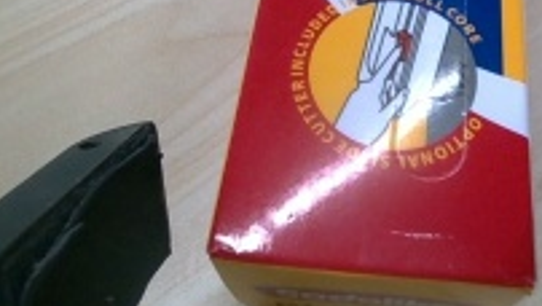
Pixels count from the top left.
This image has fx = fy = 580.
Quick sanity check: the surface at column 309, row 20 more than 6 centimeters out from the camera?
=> yes
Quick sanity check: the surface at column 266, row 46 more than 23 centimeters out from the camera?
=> no
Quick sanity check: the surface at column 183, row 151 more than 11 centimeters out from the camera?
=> yes
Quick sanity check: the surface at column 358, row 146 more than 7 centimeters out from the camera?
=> yes
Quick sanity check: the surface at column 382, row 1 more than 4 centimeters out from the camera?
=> yes
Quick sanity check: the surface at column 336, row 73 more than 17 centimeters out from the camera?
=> no
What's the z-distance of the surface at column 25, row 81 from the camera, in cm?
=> 17.3
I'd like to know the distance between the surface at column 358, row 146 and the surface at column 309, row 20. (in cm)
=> 2.7
